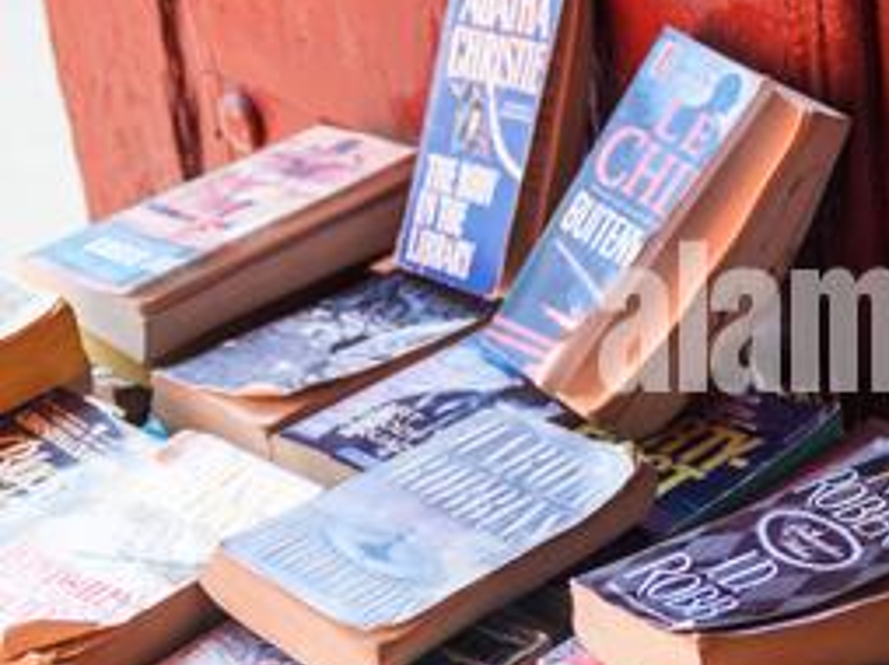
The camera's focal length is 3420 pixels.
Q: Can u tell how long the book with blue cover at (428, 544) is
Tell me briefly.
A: About 0.16 meters.
